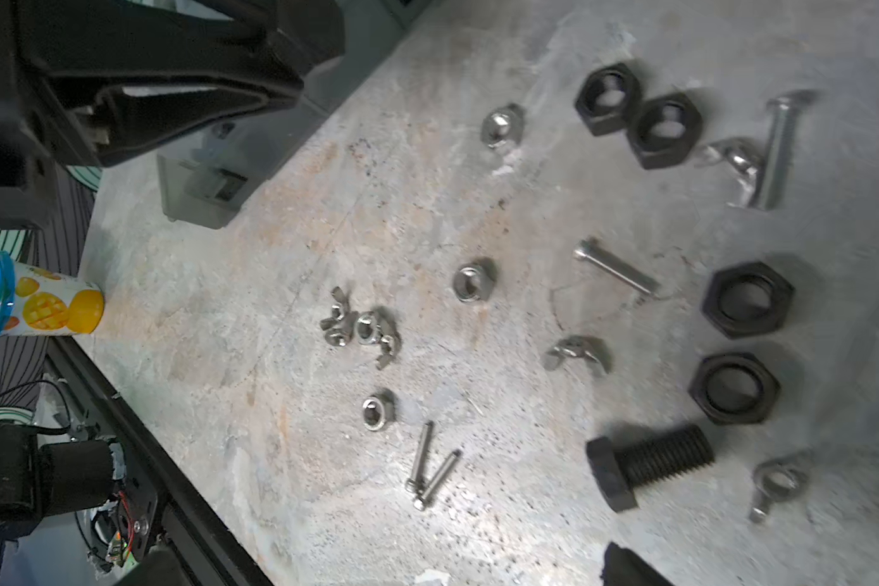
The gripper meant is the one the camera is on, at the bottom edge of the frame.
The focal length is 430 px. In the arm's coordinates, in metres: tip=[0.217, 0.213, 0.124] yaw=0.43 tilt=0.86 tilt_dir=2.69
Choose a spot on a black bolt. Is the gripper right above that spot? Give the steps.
Black bolt: at (675, 453)
Spot straight below the gripper: (545, 491)
Offset right in the image ≈ 0.051 m
Offset up in the image ≈ 0.020 m
Image right, in the arm's axes = (cos(yaw), sin(yaw)) = (cos(0.43), sin(0.43)) = (0.909, 0.417)
Image up, in the arm's axes = (-sin(yaw), cos(yaw)) = (-0.417, 0.909)
Move = offset right × image right + offset up × image up = 0.051 × (0.909, 0.417) + 0.020 × (-0.417, 0.909) = (0.038, 0.039) m
Goal = tip + move = (0.217, 0.213) + (0.038, 0.039) = (0.255, 0.252) m
Distance to move = √(0.038² + 0.039²) = 0.054 m
Lined up (within 0.02 m)? 0.054 ≥ 0.02, so no
